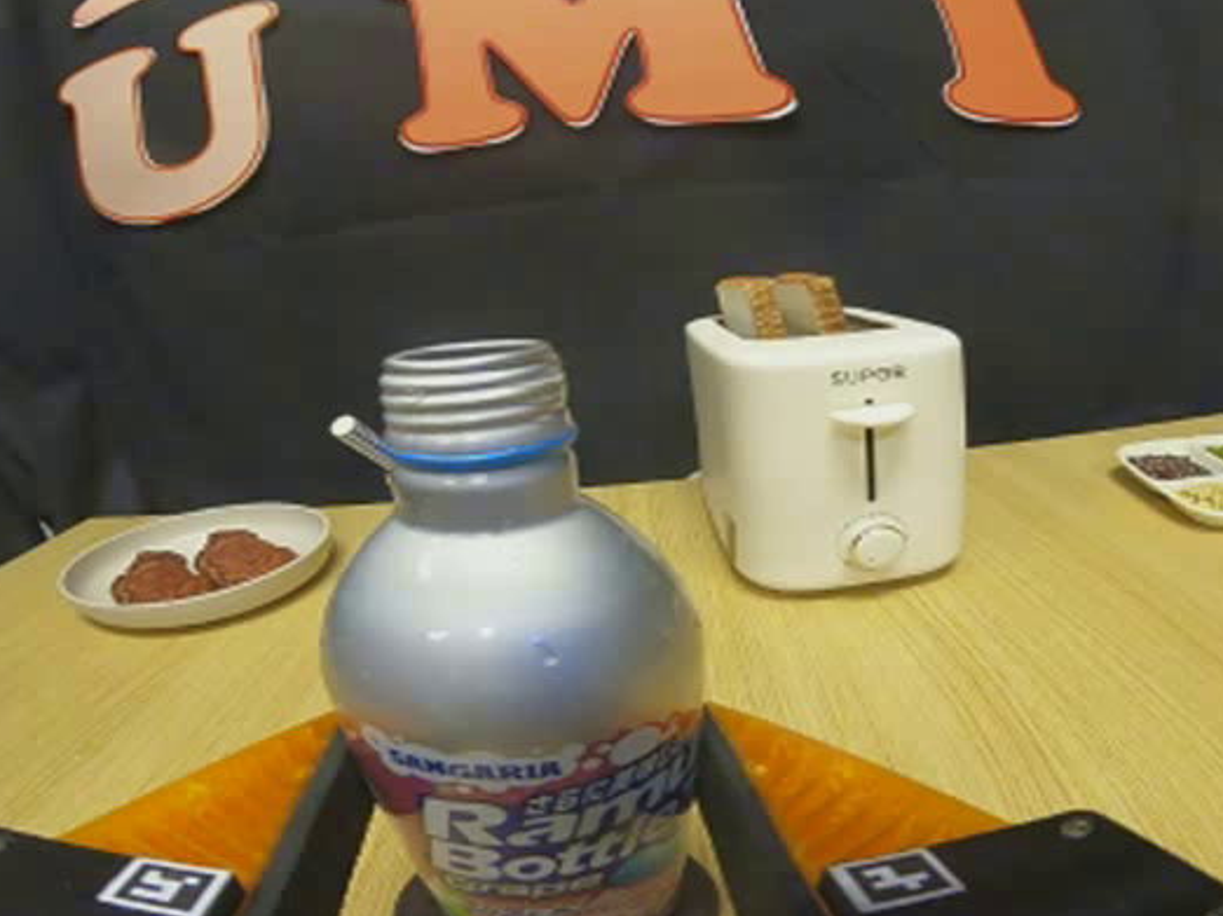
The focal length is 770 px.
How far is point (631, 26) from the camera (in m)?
0.60
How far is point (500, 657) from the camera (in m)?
0.11
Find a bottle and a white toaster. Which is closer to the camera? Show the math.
Bottle: at (514, 652), depth ≈ 10.6 cm
White toaster: at (877, 500), depth ≈ 34.3 cm
Compare the depths: 10.6 < 34.3
Answer: bottle
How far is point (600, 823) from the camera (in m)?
0.11
